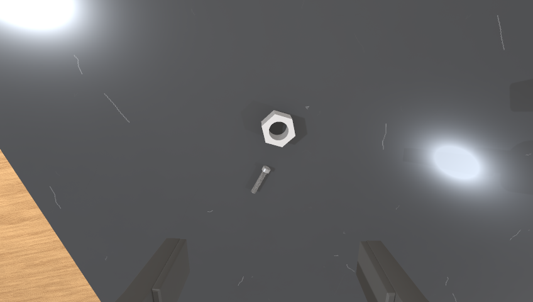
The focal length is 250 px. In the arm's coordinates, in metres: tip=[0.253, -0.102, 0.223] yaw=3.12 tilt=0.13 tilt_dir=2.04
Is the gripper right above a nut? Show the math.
Nut: pixel (282, 136)
Spot straight below the gripper: (260, 112)
Gap right in the image ≈ 0.023 m
Gap up in the image ≈ -0.025 m
Image right, in the arm's axes = (cos(yaw), sin(yaw)) = (cos(3.12), sin(3.12)) = (-1.000, 0.022)
Image up, in the arm's axes = (-sin(yaw), cos(yaw)) = (-0.022, -1.000)
Move = gap right × image right + gap up × image up = 0.023 × (-1.000, 0.022) + (-0.025) × (-0.022, -1.000) = (-0.022, 0.026) m
Target = tip + move = (0.253, -0.102) + (-0.022, 0.026) = (0.231, -0.076) m
Distance to move = √((-0.022)² + 0.026²) = 0.034 m
Lined up (within 0.02 m)? 0.034 ≥ 0.02, so no
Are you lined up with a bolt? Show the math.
Bolt: pixel (261, 178)
Spot straight below the gripper: (260, 112)
Gap right in the image ≈ -0.001 m
Gap up in the image ≈ -0.076 m
Image right, in the arm's axes = (cos(yaw), sin(yaw)) = (cos(3.12), sin(3.12)) = (-1.000, 0.022)
Image up, in the arm's axes = (-sin(yaw), cos(yaw)) = (-0.022, -1.000)
Move = gap right × image right + gap up × image up = -0.001 × (-1.000, 0.022) + (-0.076) × (-0.022, -1.000) = (0.003, 0.076) m
Target = tip + move = (0.253, -0.102) + (0.003, 0.076) = (0.256, -0.026) m
Distance to move = √(0.003² + 0.076²) = 0.076 m
Lined up (within 0.02 m)? 0.076 ≥ 0.02, so no
